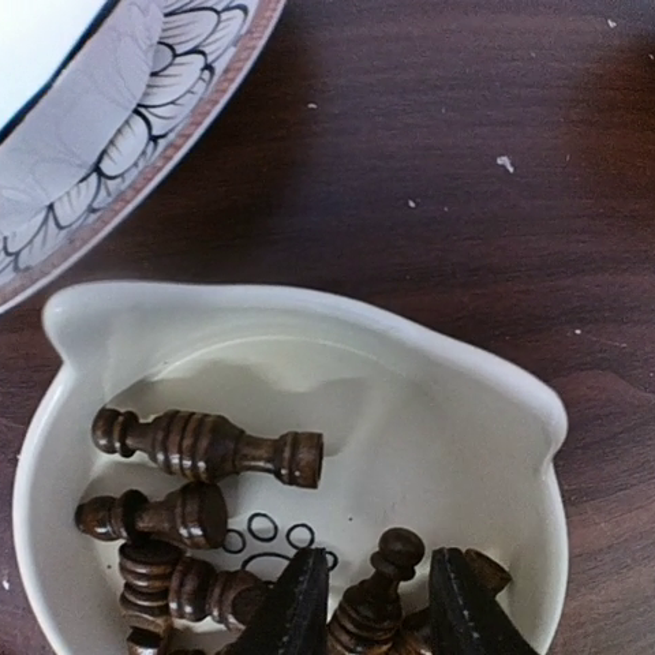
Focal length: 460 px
TCP correction for the white bowl at (444,435) - 16 mm right and 18 mm up.
TCP correction for the patterned plate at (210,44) - 49 mm left and 117 mm up.
remaining end effector advance to the patterned plate - 74 mm.
lens-to-white bowl at (444,435) distance - 110 mm.
